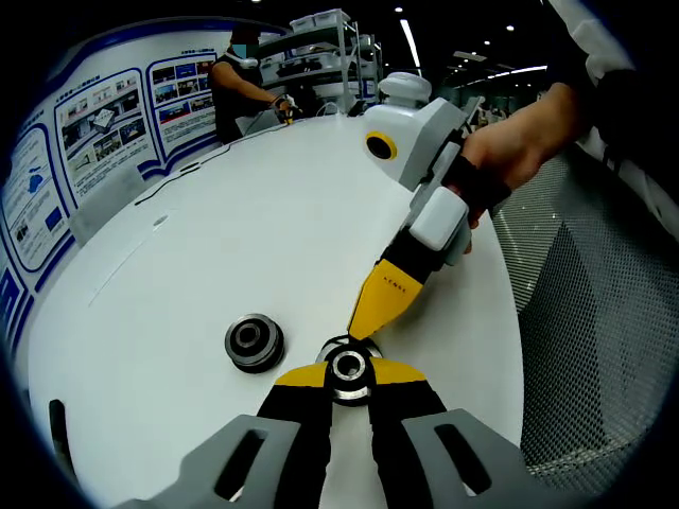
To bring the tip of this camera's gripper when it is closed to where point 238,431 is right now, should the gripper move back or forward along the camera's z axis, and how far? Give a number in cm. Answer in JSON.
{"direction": "back", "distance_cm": 6.7}

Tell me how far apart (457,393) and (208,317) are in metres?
0.213

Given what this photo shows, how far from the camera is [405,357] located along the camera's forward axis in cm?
14.0

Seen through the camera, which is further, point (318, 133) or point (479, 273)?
point (318, 133)

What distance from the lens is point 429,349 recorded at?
0.143 meters

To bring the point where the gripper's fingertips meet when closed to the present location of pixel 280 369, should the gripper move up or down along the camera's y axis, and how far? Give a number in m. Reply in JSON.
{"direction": "down", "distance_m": 0.019}

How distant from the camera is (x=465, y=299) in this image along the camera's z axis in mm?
170

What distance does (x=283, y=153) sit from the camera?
58.4cm

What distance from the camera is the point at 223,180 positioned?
47.7cm

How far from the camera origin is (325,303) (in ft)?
0.599

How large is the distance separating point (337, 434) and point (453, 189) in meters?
0.161

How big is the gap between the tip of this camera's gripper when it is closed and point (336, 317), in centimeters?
5.8

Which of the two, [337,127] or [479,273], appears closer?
[479,273]

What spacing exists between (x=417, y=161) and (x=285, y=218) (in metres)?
0.202

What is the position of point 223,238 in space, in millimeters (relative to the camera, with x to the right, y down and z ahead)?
(-165, -30, 274)

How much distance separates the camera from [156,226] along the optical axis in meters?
0.348

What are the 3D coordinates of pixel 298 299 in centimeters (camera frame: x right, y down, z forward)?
(-3.9, 3.4, 18.8)

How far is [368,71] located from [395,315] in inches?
137.59

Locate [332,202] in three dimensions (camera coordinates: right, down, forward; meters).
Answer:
(-0.017, -0.083, 0.313)

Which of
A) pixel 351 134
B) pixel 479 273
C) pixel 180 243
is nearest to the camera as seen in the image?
pixel 479 273

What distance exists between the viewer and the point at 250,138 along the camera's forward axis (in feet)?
3.282

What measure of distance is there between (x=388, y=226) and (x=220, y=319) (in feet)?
0.673

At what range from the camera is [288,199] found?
33.4 centimetres

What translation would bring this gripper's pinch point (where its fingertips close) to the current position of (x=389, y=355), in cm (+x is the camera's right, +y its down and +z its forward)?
(2.8, 0.8, 2.8)

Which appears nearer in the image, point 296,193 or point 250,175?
point 296,193

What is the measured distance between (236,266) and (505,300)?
274mm

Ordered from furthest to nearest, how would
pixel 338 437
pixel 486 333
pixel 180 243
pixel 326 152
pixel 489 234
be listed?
pixel 326 152
pixel 180 243
pixel 489 234
pixel 486 333
pixel 338 437
